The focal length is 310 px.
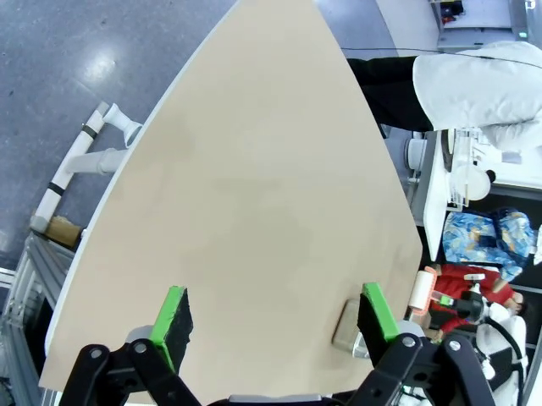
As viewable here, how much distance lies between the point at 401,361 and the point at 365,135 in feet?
1.840

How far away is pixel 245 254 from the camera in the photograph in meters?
0.360

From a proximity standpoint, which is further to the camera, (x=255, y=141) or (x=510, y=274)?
(x=510, y=274)

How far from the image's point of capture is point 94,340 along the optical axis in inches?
8.76

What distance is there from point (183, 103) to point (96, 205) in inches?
33.76

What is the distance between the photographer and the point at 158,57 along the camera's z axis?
1.056 m

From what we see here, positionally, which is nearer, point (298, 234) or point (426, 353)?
point (426, 353)

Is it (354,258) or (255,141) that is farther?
(354,258)

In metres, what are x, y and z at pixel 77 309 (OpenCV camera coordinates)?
(-0.160, 0.084, 0.211)

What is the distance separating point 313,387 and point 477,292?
23.48 inches

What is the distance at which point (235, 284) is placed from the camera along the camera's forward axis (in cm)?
35.3

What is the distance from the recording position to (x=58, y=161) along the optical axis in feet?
2.741

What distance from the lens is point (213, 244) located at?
1.057 ft

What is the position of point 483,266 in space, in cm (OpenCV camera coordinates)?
(139.6, 38.7, 165.3)

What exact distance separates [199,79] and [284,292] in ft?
0.997

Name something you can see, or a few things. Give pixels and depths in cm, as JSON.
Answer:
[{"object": "table", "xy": [255, 169], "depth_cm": 35.7}]

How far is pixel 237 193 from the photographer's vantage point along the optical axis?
0.341 m

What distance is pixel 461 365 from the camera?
0.250ft
